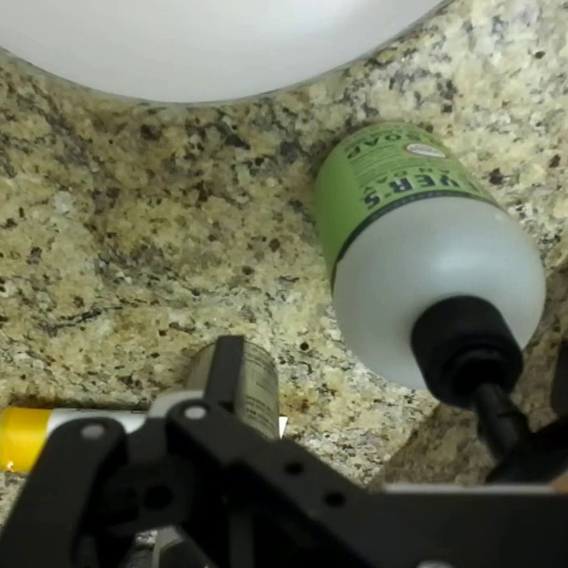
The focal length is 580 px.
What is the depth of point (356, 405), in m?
0.354
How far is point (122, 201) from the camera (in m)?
0.284
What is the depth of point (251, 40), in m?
0.251
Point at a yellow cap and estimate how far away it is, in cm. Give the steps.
Position in the image: (25, 420)
Edge pixels: (20, 472), (25, 408)
Apparent span = √((25 - 20)² + (472 - 408)²) = 64 px
True span ≈ 3.7 cm
Distance from the camera = focal length × true span / apparent span = 580 × 3.7 / 64 = 33.5 cm
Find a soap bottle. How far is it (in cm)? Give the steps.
Position in the image: (431, 255)
Edge pixels: (345, 342), (494, 200)
Apparent span = √((494 - 345)² + (342 - 200)²) = 206 px
True span ≈ 6.4 cm
Distance from the camera = focal length × true span / apparent span = 580 × 6.4 / 206 = 18.0 cm
